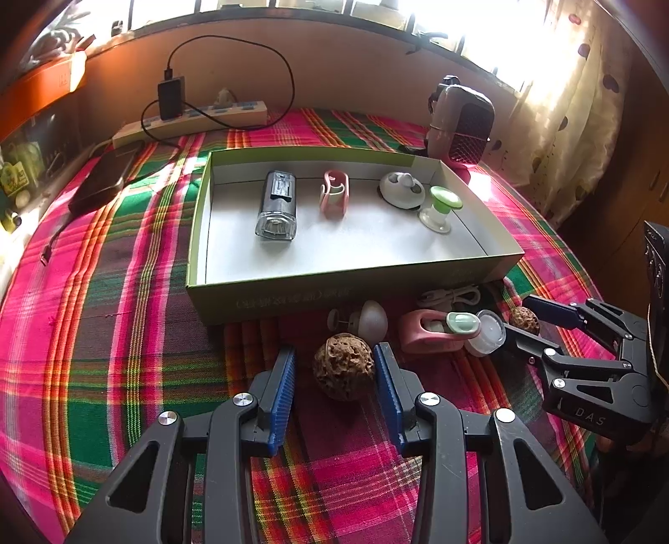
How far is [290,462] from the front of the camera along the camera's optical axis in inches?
3.77

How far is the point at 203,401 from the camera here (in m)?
0.105

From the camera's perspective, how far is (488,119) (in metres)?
0.279

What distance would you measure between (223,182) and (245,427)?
20.6 centimetres

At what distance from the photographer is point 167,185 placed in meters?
0.202

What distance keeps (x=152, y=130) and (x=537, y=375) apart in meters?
0.528

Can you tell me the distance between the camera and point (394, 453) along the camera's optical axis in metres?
0.105

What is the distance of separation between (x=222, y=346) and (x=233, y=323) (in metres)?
0.014

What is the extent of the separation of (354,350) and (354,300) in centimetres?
4.2

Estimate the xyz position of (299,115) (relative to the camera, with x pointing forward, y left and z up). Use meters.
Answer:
(0.384, 0.063, 0.300)

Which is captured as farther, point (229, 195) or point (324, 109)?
point (324, 109)

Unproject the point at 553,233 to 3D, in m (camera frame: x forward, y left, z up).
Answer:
(0.312, -0.369, 0.086)

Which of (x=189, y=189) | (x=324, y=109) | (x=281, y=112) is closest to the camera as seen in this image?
(x=189, y=189)

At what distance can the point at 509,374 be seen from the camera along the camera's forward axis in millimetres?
142

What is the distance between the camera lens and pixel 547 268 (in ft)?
0.770

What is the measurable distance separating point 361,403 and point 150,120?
1.542ft

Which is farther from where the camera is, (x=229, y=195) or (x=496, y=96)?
(x=496, y=96)

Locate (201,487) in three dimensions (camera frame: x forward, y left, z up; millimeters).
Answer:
(78, 61, -93)

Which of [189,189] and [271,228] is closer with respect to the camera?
[271,228]

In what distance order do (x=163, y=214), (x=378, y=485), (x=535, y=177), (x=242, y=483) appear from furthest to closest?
(x=535, y=177) > (x=163, y=214) > (x=378, y=485) > (x=242, y=483)

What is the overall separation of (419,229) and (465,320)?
0.106 meters

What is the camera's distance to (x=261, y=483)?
87 mm

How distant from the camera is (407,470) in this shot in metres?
0.099
